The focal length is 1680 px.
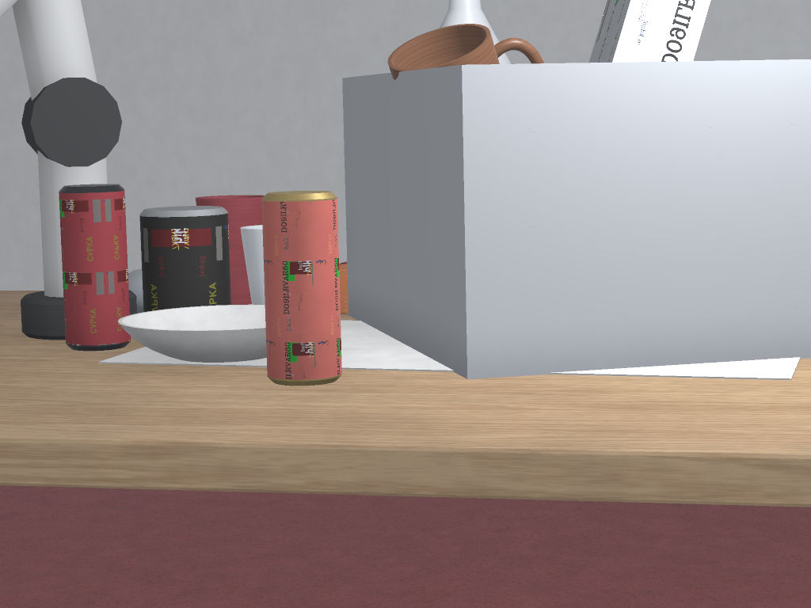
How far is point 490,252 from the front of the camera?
3.871 feet

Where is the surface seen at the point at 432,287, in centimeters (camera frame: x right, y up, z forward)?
(2.0, 1.2, 126.9)

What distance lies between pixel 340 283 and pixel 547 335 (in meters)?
0.417

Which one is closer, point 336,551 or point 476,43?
point 476,43

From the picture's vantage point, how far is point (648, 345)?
1216 mm

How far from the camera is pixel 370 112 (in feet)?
4.729

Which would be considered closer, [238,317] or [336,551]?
[238,317]

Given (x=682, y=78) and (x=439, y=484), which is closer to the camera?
(x=439, y=484)

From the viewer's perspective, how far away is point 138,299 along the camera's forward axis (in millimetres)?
1601

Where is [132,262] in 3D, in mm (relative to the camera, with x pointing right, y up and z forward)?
(-1018, 155, 6270)

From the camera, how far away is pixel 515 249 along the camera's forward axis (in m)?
1.184

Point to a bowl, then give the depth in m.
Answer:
(202,340), 1.245 m

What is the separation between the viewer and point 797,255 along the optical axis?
123.7 cm

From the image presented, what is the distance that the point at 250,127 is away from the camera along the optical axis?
5.935 meters

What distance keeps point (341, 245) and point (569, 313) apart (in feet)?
15.144

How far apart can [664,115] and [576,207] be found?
0.301ft

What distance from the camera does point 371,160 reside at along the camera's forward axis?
1.445m

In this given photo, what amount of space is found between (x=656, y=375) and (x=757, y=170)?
0.569ft
